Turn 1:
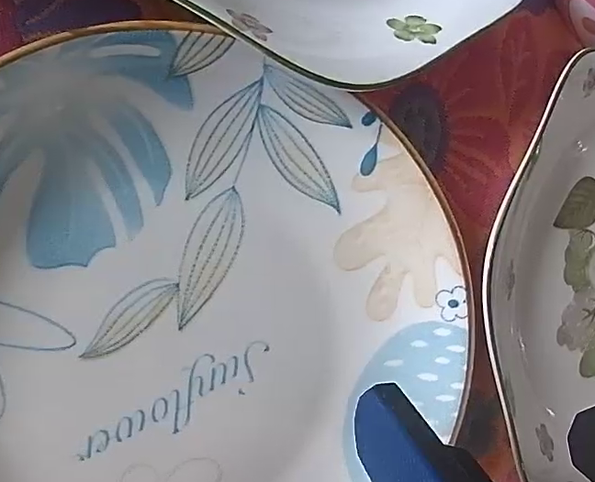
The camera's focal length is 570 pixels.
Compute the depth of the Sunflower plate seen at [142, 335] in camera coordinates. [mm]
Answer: 166 millimeters
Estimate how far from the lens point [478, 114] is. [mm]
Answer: 214 millimeters
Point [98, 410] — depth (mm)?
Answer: 161 millimeters
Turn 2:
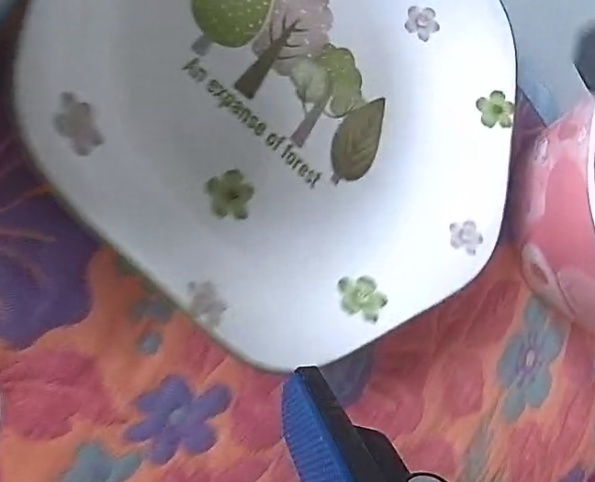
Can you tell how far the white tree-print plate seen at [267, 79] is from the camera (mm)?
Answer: 186 millimeters
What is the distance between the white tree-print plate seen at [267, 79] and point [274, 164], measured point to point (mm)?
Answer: 29 millimeters
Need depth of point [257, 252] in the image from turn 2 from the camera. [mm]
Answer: 180 millimeters
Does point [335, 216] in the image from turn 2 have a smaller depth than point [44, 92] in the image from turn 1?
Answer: No
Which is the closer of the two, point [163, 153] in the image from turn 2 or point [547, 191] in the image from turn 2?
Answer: Point [163, 153] in the image from turn 2
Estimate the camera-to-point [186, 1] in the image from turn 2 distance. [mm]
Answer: 170 millimeters
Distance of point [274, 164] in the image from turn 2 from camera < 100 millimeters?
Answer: No
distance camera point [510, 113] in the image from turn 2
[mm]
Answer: 212 millimeters
